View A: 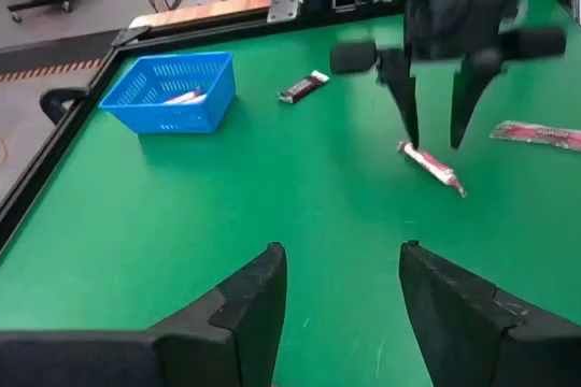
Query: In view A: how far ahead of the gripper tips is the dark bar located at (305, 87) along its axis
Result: 38.2 cm.
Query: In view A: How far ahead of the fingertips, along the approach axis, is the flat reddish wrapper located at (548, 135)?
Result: 24.9 cm.
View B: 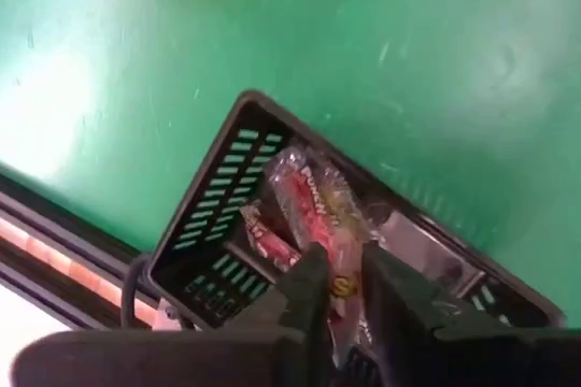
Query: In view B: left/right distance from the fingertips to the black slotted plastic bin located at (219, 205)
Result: Left 5.7 cm.
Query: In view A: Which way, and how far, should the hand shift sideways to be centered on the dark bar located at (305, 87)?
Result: Left 2.2 cm.
